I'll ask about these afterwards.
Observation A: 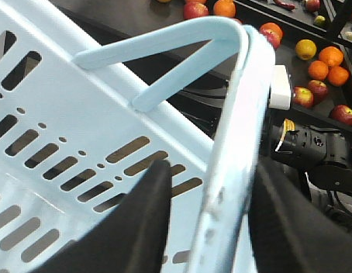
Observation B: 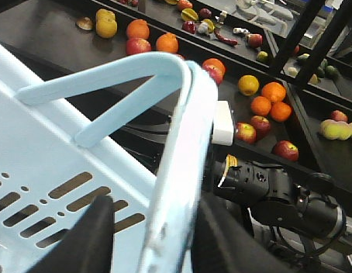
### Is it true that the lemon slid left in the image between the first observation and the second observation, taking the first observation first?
yes

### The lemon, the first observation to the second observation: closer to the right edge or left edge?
left edge

